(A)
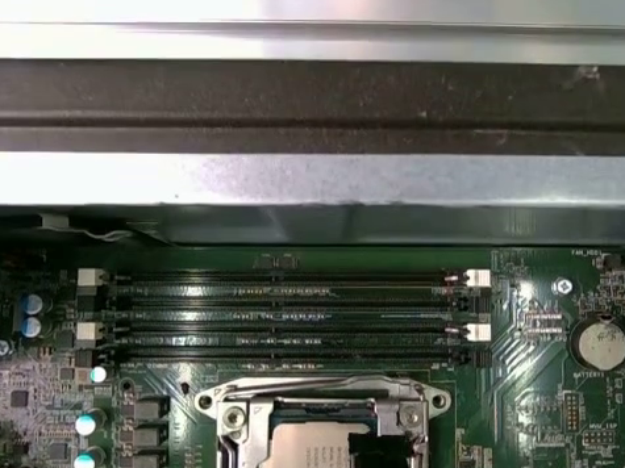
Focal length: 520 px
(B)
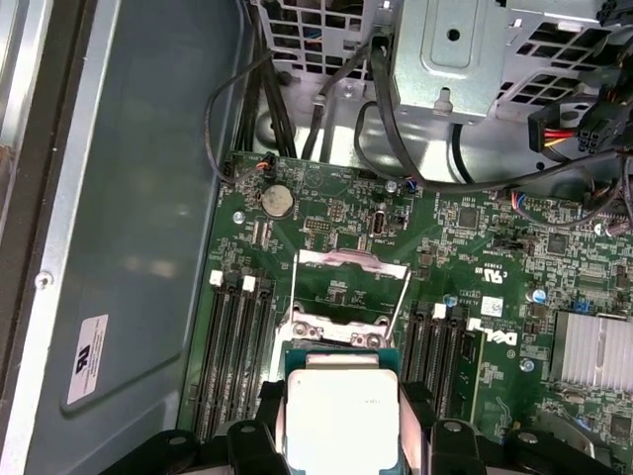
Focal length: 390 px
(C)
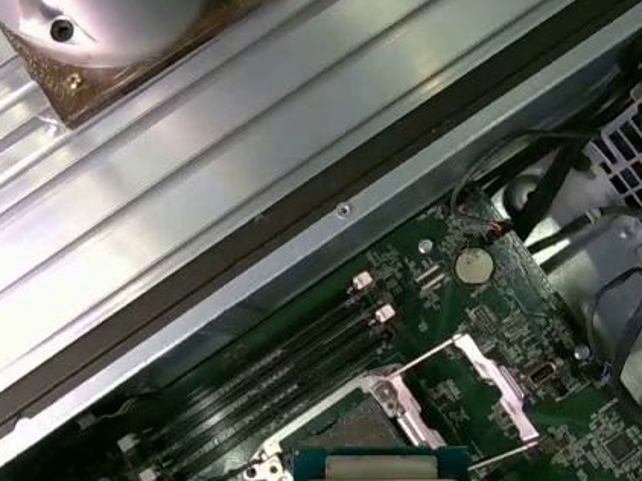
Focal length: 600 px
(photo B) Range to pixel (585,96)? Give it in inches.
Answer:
Pixel (585,96) sits about 9.3 in away.
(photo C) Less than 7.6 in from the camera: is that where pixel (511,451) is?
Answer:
nope
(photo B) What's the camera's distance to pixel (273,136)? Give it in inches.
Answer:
Its depth is about 10.8 in.
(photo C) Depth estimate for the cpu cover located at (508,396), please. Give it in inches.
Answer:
Looks like 10.3 in.
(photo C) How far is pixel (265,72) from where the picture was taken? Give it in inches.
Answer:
It's about 14.2 in away.
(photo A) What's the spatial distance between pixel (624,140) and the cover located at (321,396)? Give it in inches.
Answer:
Close to 6.5 in.
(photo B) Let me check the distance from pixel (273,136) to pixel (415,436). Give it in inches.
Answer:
Looks like 8.4 in.
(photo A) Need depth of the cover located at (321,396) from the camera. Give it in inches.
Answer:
I'd say 8.1 in.
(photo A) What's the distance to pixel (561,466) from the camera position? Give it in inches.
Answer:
It's about 7.9 in away.
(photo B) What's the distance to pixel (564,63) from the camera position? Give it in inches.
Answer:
Looks like 8.3 in.
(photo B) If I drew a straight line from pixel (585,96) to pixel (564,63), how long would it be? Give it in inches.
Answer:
1.5 in
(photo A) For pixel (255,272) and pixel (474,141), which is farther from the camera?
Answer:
Pixel (255,272) is the farther one.
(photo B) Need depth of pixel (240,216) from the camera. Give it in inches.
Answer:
Roughly 10.0 in from the viewpoint.
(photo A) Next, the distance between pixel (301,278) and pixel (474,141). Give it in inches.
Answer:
Estimated: 5.9 in.
